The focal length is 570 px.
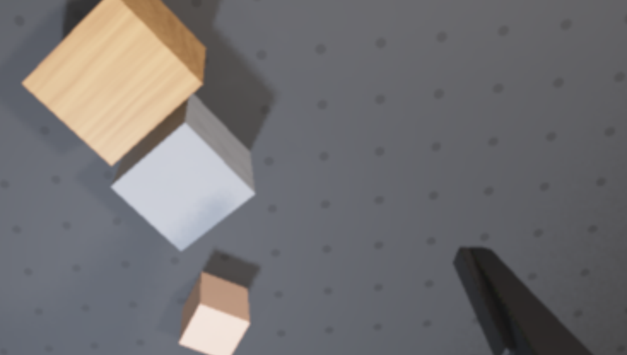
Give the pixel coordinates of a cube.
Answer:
[185, 173]

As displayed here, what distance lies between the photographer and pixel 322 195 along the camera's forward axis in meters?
0.272

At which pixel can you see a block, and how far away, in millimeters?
[120,70], 180 millimeters

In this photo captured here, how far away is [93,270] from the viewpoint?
272mm

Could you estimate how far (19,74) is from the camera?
22.3 centimetres

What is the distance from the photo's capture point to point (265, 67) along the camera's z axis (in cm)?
24.0

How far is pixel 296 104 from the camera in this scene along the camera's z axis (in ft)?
0.821

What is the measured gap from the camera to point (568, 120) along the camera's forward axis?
0.898 feet
